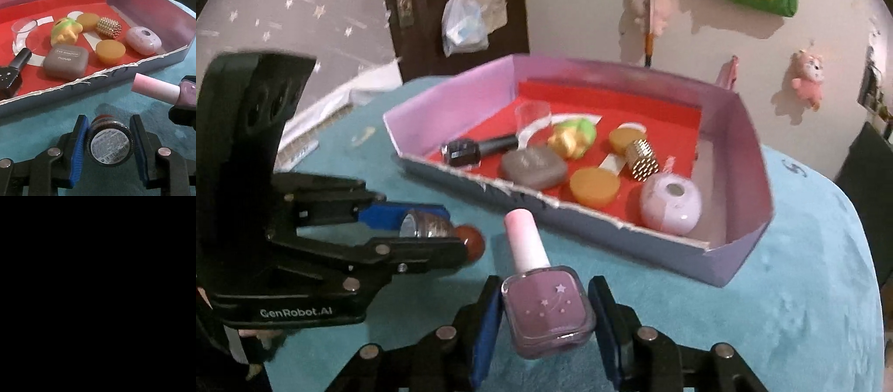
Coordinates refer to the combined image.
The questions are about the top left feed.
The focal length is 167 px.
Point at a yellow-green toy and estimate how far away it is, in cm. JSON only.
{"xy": [66, 30], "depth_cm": 20.3}
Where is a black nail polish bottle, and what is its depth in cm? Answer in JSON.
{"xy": [6, 78], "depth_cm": 14.5}
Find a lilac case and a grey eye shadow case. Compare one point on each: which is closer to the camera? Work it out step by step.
Lilac case: pixel (143, 36), depth ≈ 22.1 cm
Grey eye shadow case: pixel (66, 63), depth ≈ 17.6 cm
Depths: 17.6 < 22.1
Closer: grey eye shadow case
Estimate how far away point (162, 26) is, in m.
0.261
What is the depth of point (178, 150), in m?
0.143
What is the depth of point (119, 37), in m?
0.255
